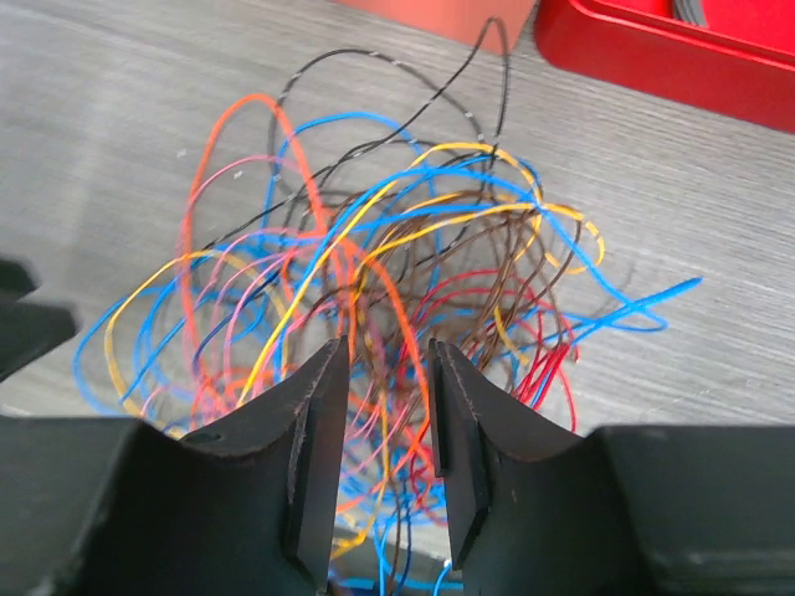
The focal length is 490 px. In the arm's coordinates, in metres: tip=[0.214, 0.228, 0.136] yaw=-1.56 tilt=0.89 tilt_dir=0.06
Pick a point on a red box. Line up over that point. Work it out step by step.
Red box: at (733, 68)
Where the gripper would land: (406, 334)
Offset right in the picture ≈ 0.150 m
Offset up in the picture ≈ 0.123 m
Picture right, in the arm's axes = (cos(yaw), sin(yaw)) = (cos(-1.56), sin(-1.56)) = (0.011, -1.000)
Picture up, in the arm's axes = (-sin(yaw), cos(yaw)) = (1.000, 0.011)
Move = offset right * picture right + offset up * picture up = 0.150 * (0.011, -1.000) + 0.123 * (1.000, 0.011) = (0.125, -0.149) m
Goal = tip + move = (0.214, 0.228) + (0.125, -0.149) = (0.339, 0.079) m
Length of the move = sqrt(0.125^2 + (-0.149)^2) = 0.194 m
Already lined up (within 0.02 m)? 0.194 >= 0.02, so no
